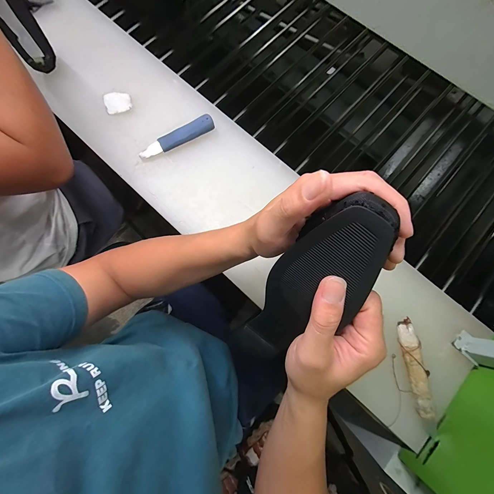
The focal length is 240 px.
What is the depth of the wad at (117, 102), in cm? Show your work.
Endpoints: (103, 103), (132, 103)
Actual span ≈ 6.0 cm
Span in the image = 132 − 103 = 29 px
Depth = focal length × actual span / span in the image = 240 × 6.0 / 29 = 49.7 cm
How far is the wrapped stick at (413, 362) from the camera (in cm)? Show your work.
Endpoints: (403, 318), (430, 420)
Actual span ≈ 17.1 cm
Span in the image = √((430 − 403)² + (420 − 318)²) = 106 px
Depth = focal length × actual span / span in the image = 240 × 17.1 / 106 = 38.7 cm
